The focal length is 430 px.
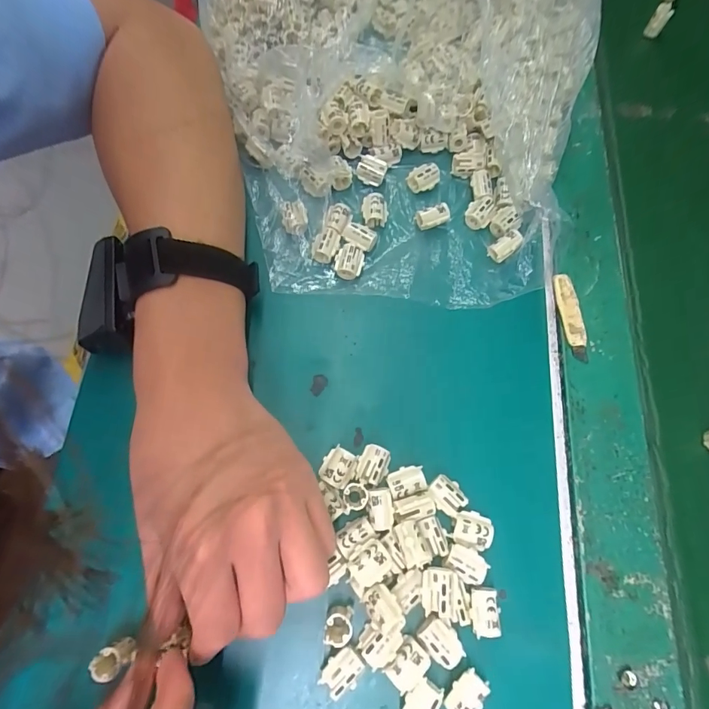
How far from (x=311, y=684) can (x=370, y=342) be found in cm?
19.4

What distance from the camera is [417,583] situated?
0.763 feet

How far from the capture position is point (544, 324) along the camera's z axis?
0.28m

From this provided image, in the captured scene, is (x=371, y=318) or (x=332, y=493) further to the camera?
(x=371, y=318)

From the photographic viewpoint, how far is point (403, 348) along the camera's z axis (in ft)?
0.94

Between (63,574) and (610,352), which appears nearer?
(63,574)

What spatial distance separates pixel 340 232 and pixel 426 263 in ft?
0.21

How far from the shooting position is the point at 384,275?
0.30 metres

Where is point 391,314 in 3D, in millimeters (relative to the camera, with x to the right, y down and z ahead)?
(25, -27, 287)

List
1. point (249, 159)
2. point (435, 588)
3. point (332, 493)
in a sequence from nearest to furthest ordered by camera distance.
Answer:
point (435, 588), point (332, 493), point (249, 159)

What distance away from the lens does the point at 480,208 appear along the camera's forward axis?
0.31 m

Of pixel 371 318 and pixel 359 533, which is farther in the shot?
pixel 371 318

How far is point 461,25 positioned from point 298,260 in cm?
22.6

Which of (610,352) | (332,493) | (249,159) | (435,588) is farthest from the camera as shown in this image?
(249,159)

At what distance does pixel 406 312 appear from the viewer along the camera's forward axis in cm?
28.6

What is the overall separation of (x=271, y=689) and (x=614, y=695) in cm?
18.0

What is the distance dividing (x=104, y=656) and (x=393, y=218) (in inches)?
12.20

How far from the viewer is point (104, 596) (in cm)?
23.9

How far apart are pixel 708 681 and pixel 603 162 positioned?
33.5cm

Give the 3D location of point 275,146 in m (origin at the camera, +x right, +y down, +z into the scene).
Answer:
(-0.060, -0.160, 0.332)

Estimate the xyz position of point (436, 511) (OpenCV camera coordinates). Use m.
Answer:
(0.047, 0.090, 0.247)

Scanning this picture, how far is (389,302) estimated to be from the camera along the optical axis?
28.7cm

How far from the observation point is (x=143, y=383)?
0.23 m
